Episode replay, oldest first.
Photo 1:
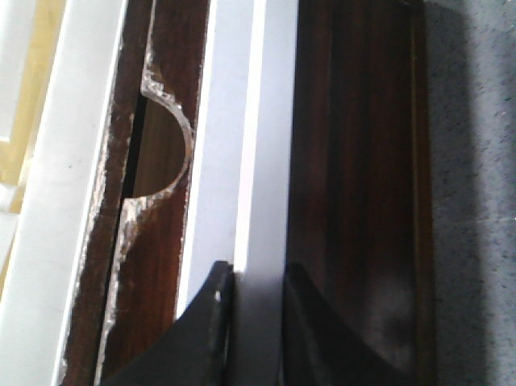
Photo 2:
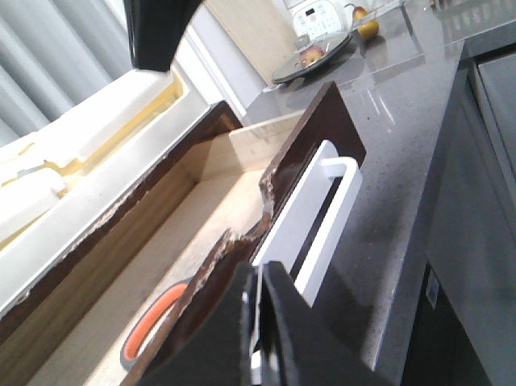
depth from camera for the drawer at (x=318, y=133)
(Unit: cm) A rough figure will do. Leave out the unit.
31

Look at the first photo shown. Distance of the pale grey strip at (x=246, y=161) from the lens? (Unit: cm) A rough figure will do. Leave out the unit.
10

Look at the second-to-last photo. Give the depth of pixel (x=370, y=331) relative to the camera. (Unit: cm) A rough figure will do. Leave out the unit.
23

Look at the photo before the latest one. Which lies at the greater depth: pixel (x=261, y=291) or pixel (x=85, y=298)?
pixel (x=85, y=298)

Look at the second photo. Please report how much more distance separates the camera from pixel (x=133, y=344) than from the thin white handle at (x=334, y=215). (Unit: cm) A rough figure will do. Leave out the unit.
4

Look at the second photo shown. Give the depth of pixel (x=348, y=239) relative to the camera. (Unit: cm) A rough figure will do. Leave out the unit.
46

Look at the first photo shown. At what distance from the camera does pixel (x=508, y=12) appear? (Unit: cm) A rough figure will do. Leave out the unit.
24

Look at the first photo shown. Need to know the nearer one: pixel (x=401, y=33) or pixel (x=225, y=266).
pixel (x=225, y=266)

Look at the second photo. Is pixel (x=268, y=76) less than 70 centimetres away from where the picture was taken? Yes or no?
No

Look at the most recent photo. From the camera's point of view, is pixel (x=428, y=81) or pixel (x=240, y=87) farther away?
pixel (x=240, y=87)

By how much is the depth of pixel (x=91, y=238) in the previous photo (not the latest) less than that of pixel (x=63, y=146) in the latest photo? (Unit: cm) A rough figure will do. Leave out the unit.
13

